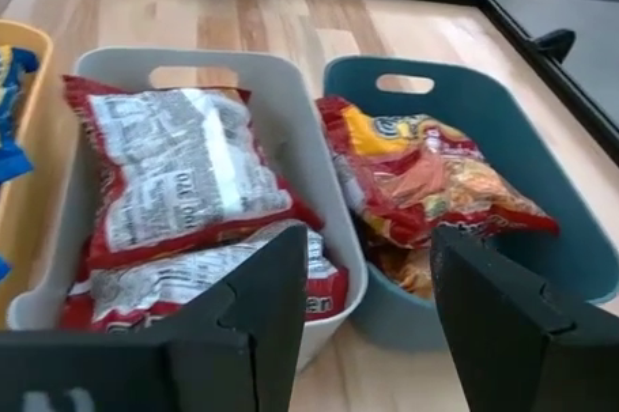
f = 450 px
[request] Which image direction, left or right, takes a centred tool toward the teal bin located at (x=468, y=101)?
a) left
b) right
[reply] b)
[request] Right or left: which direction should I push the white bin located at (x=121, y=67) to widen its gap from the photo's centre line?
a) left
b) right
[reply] a)
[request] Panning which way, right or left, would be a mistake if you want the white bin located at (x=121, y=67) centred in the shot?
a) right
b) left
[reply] a)
